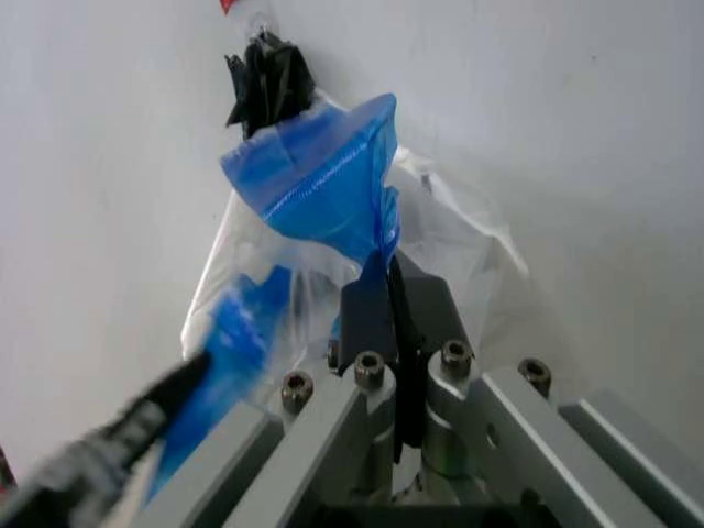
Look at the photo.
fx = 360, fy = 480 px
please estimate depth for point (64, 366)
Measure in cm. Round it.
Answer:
57
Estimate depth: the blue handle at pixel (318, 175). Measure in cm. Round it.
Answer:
13
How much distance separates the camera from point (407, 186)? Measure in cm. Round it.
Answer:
27
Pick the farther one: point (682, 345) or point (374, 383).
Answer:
point (682, 345)
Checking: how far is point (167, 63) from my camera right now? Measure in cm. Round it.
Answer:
40
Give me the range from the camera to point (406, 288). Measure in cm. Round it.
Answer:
12
